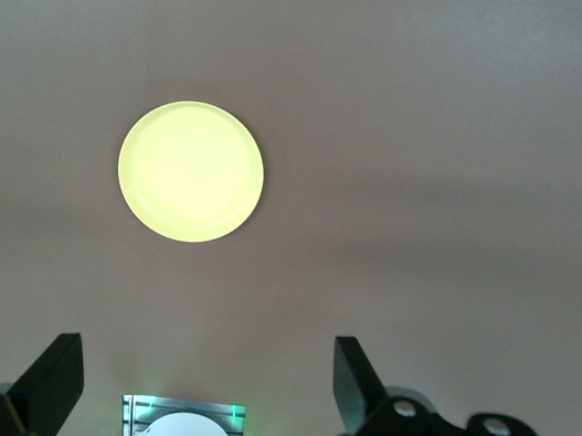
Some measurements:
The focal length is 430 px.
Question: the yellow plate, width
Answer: 18.7 centimetres

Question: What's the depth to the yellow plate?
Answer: 55.6 centimetres

